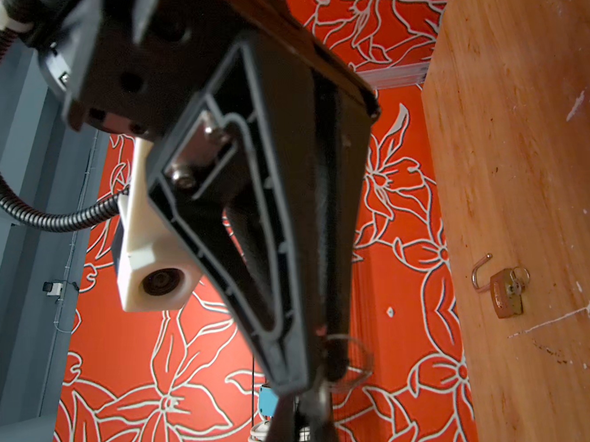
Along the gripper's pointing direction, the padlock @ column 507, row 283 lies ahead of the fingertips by 26.6 centimeters.
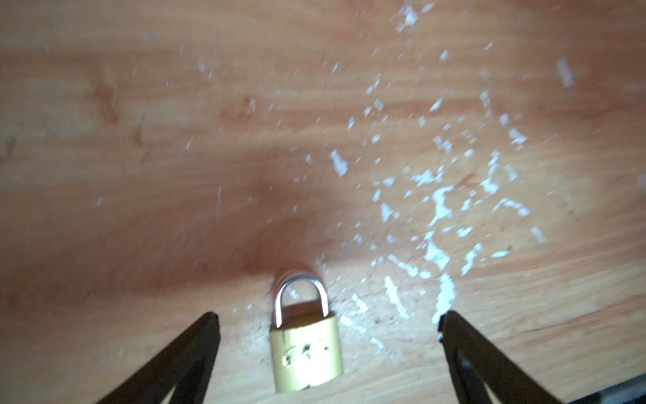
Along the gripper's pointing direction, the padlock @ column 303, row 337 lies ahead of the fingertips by 3.6 centimeters.
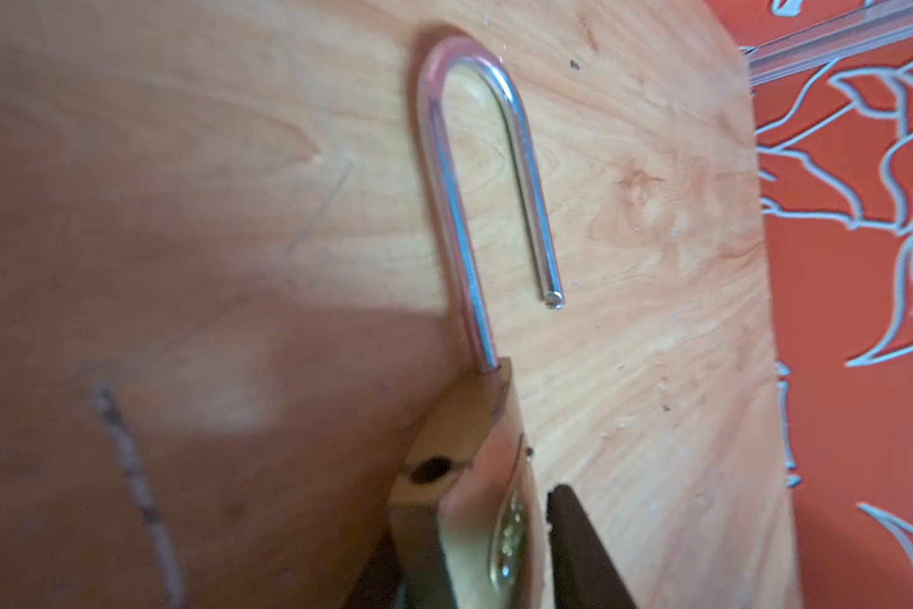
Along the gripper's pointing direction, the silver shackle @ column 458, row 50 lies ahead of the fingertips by 7.2 centimeters.
